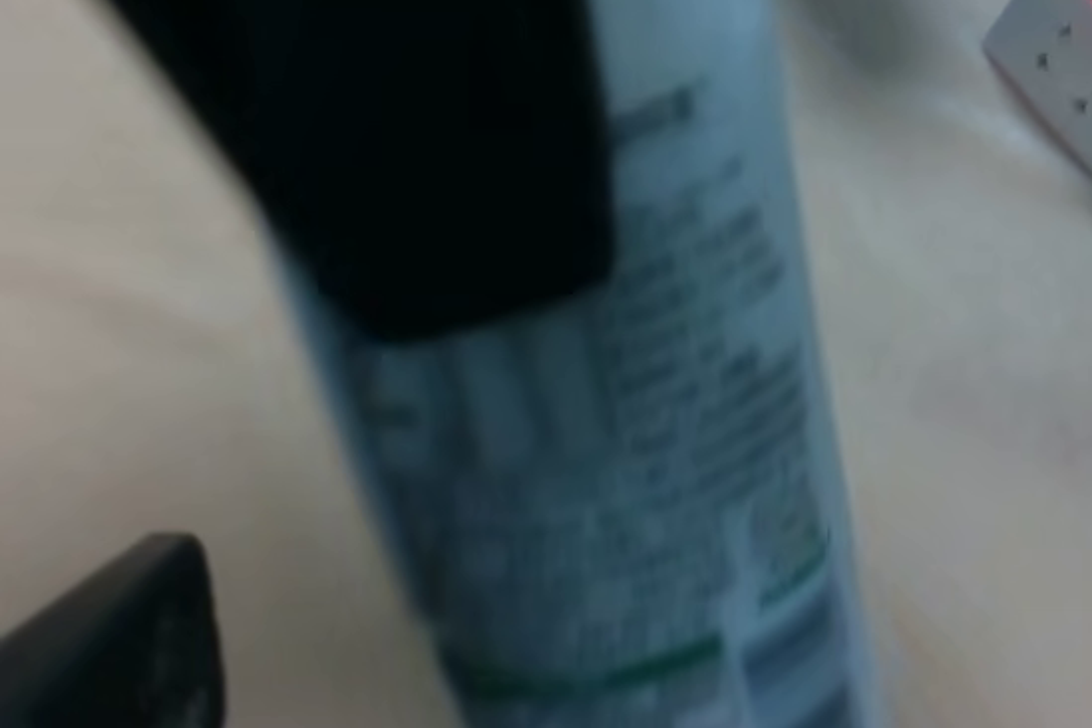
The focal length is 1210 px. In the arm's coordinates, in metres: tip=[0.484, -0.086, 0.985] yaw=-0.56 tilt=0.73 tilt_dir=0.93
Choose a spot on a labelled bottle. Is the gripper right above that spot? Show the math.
Labelled bottle: at (687, 384)
Where the gripper would land: (665, 565)
Offset right in the image ≈ 0.000 m
Offset up in the image ≈ 0.014 m
Image right, in the arm's axes = (cos(yaw), sin(yaw)) = (cos(-0.56), sin(-0.56)) = (0.847, -0.531)
Image up, in the arm's axes = (-sin(yaw), cos(yaw)) = (0.531, 0.847)
Move = offset right * image right + offset up * image up = 0.000 * (0.847, -0.531) + 0.014 * (0.531, 0.847) = (0.007, 0.012) m
Goal = tip + move = (0.484, -0.086) + (0.007, 0.012) = (0.491, -0.074) m
Length of the move = sqrt(0.007^2 + 0.012^2) = 0.014 m
Lined up (within 0.02 m)? 0.014 < 0.02, so yes
